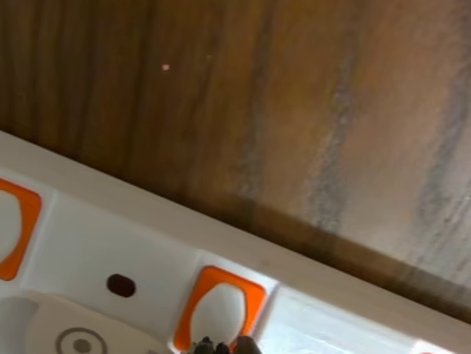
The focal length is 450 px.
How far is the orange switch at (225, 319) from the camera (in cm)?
9.8
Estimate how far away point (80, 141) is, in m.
0.111
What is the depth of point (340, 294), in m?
0.105
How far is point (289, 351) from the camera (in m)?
0.101
